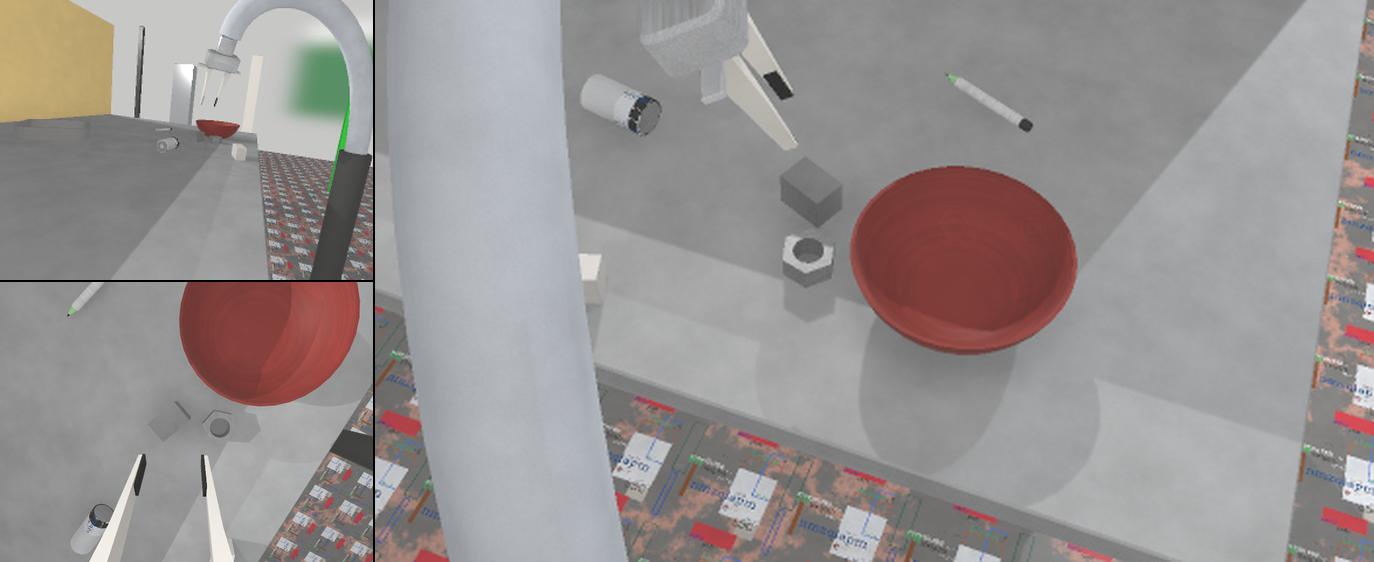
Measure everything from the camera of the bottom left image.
Need depth of the block @ (169, 421) from the camera. No need to be exact. Answer in a sentence.
The photo places the block @ (169, 421) at a depth of 25 centimetres.

How far is the pen @ (84, 296) located from pixel (327, 341)? No need to be exact. Answer in a sentence.
In the real scene, the pen @ (84, 296) and pixel (327, 341) are separated by 29 centimetres, point to point.

How far does pixel (300, 469) sit from the bowl @ (267, 336)? No need to be exact. Answer in a sentence.
A straight line from the bowl @ (267, 336) to pixel (300, 469) would be 18 centimetres long.

The bowl @ (267, 336): less than 19 centimetres from camera?
No.

does pixel (327, 341) sit closer to the lens than the battery @ (92, 529) does
Yes.

If I'm looking through this camera, how far away is the pen @ (84, 296)? No need to be exact. Answer in a sentence.
The photo places the pen @ (84, 296) at a depth of 26 centimetres.

Could you estimate how far the nut @ (222, 436) is from the camera? No need to be exact. Answer in a sentence.
The camera sees the nut @ (222, 436) at a depth of 26 centimetres.

Which one is closer up, pixel (369, 415) or pixel (134, 313)? Answer in a sentence.
Weighing pixel (369, 415) against pixel (134, 313) for camera distance, the nearer is pixel (134, 313).

